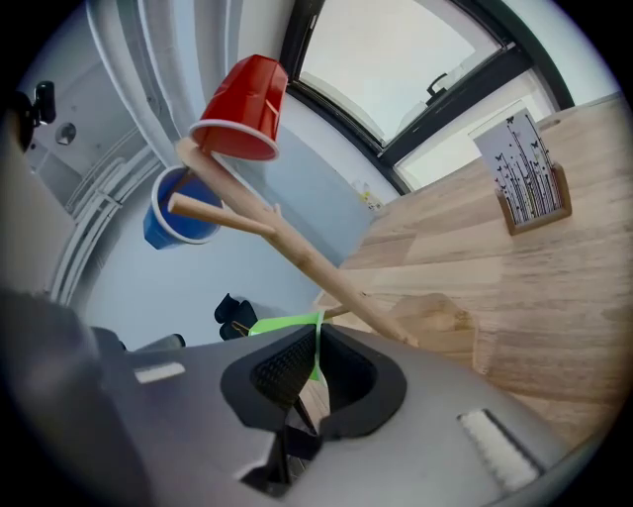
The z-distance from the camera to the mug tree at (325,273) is 5 inches.
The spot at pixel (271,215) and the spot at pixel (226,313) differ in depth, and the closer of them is the spot at pixel (271,215).
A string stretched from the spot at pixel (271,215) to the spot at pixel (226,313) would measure 59 inches.
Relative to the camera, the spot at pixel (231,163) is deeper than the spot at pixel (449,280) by 42 inches.
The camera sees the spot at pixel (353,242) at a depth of 43 inches.
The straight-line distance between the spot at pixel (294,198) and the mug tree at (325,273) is 45 inches.
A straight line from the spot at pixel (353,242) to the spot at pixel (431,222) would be 31 inches long.
